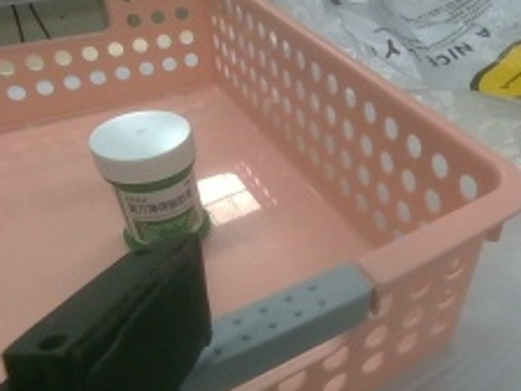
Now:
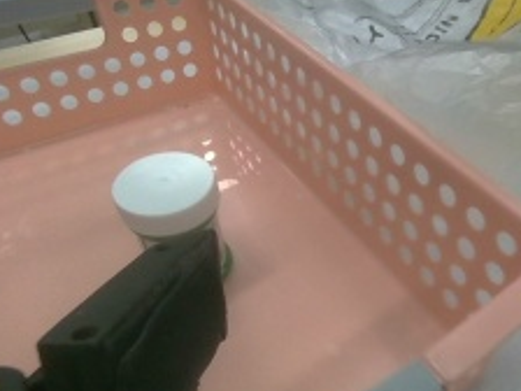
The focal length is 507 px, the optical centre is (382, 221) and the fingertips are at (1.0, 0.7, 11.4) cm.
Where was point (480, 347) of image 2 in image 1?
[417, 258]
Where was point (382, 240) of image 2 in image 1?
[358, 209]
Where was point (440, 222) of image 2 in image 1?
[408, 176]
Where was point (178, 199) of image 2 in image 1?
[153, 147]
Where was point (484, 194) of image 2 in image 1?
[447, 138]
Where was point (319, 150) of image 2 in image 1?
[303, 123]
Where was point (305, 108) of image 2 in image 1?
[291, 81]
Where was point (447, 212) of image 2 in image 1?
[414, 165]
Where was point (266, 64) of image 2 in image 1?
[257, 44]
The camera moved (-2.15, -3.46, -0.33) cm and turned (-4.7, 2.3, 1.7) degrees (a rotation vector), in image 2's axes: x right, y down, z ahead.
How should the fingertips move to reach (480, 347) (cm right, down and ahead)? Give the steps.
Match in image 1: (417, 258)
Lens distortion: small
With the camera's turn undone = (417, 258) rotated by (4.7, -2.3, -1.7) degrees = (397, 216)
Disparity in y = 216 - 347 = -131 px
Pixels from centre = 216 - 221 = -5 px
Depth = (focal length · move down - pixels from centre · move ahead) / disparity = (507 · (-3.46) - (-5) · (-0.33)) / (-131) = (-1754.22 - 1.65) / (-131) = -1755.87 / (-131) = 13.4 cm
Right of the camera = (x - centre x) · depth / focal length = (480 - 382) · 13.4 / 507 = 2.6 cm
Down from the camera = (y - centre y) · depth / focal length = (347 - 221) · 13.4 / 507 = 3.3 cm
Offset = (right, down, depth) - fingertips = (2.6, 3.3, 13.4) - (1.0, 0.7, 11.4) = (1.6, 2.6, 2.0) cm
Is that point where the fingertips would close? no
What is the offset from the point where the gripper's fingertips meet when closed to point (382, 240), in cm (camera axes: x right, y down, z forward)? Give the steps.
Match in image 1: (358, 209)
Lens distortion: small
With the camera's turn undone = (358, 209) rotated by (4.7, -2.3, -1.7) degrees = (336, 168)
Disparity in y = 168 - 240 = -72 px
Pixels from centre = 168 - 221 = -53 px
Depth = (focal length · move down - pixels from centre · move ahead) / disparity = (507 · (-3.46) - (-53) · (-0.33)) / (-72) = (-1754.22 - 17.49) / (-72) = -1771.71 / (-72) = 24.6 cm
Right of the camera = (x - centre x) · depth / focal length = (382 - 382) · 24.6 / 507 = 0.0 cm
Down from the camera = (y - centre y) · depth / focal length = (240 - 221) · 24.6 / 507 = 0.9 cm
Offset = (right, down, depth) - fingertips = (0.0, 0.9, 24.6) - (1.0, 0.7, 11.4) = (-1.0, 0.2, 13.2) cm
Is that point where the fingertips would close? no
